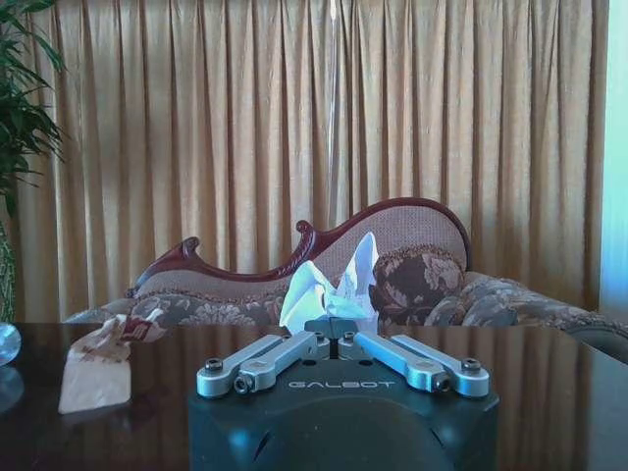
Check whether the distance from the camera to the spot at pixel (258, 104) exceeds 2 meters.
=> yes
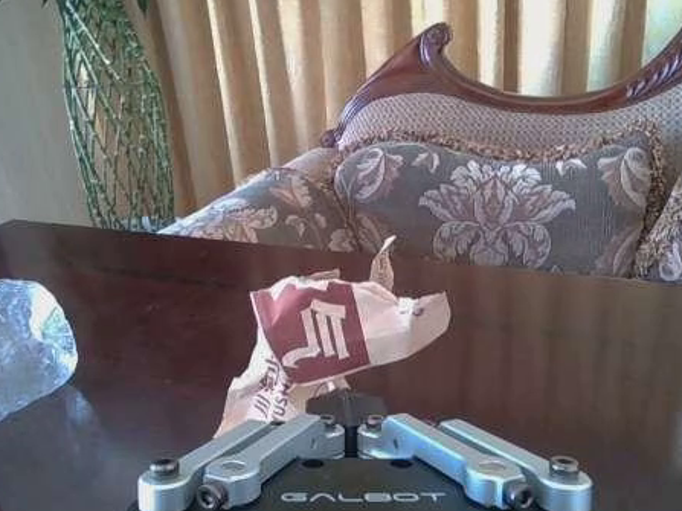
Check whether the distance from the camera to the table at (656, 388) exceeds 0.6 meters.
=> no
